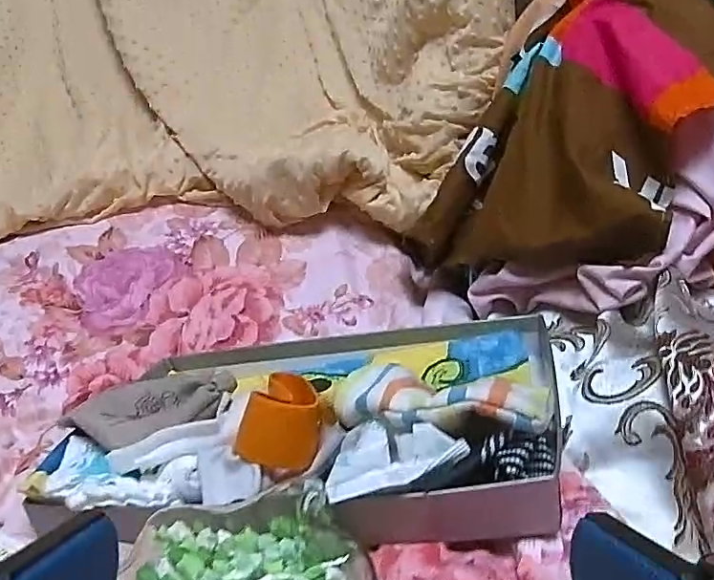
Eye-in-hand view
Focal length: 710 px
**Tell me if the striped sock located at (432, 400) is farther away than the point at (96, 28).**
no

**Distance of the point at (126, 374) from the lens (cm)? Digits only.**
67.5

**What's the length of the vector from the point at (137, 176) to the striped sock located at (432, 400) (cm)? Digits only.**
58.5

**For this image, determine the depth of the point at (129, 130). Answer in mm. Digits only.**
887

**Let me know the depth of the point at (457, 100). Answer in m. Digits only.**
0.779

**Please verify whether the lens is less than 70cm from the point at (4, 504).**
yes

